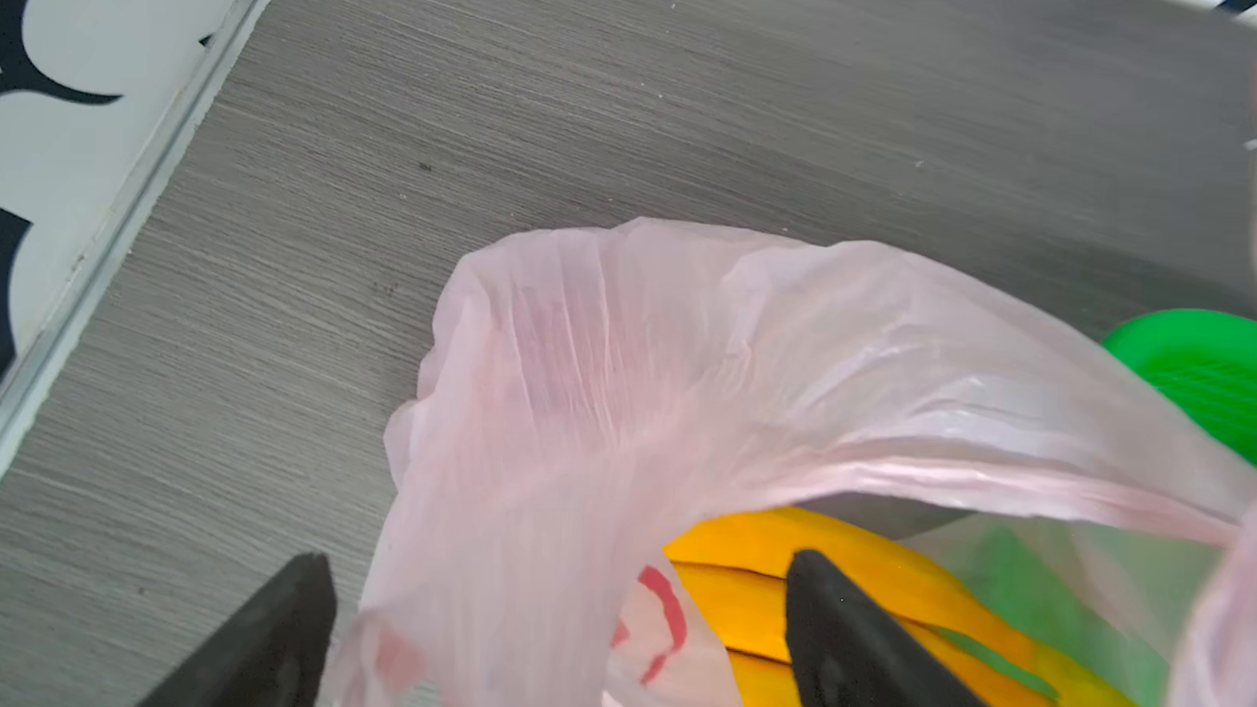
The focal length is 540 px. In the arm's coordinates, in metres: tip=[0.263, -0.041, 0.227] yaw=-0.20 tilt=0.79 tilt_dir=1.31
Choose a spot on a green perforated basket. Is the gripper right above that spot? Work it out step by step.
Green perforated basket: at (1163, 338)
Going straight down, the gripper lands at: (520, 509)
Offset right in the picture ≈ 0.290 m
Offset up in the picture ≈ 0.070 m
Picture right, in the arm's axes = (cos(yaw), sin(yaw)) = (cos(-0.20), sin(-0.20)) = (0.980, -0.199)
Picture up, in the arm's axes = (-sin(yaw), cos(yaw)) = (0.199, 0.980)
Move = offset right × picture right + offset up × picture up = 0.290 × (0.980, -0.199) + 0.070 × (0.199, 0.980) = (0.298, 0.011) m
New position = tip + move = (0.263, -0.041) + (0.298, 0.011) = (0.561, -0.030) m
Distance to move = √(0.298² + 0.011²) = 0.298 m
Lined up (within 0.02 m)? 0.298 ≥ 0.02, so no
